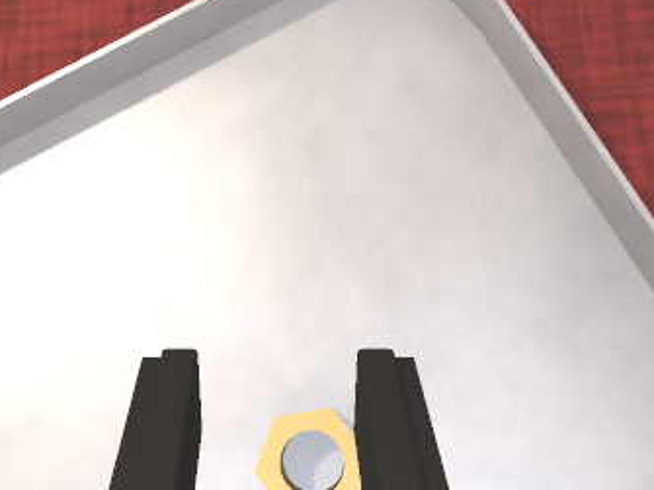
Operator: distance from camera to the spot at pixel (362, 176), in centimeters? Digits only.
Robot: 29.4
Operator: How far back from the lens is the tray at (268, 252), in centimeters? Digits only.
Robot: 28.8
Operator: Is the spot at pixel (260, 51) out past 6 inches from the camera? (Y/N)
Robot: Y
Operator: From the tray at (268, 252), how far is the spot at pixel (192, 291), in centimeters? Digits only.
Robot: 3.1
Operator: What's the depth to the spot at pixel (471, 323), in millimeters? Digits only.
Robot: 283
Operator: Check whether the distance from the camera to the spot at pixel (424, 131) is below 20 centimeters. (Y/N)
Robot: N
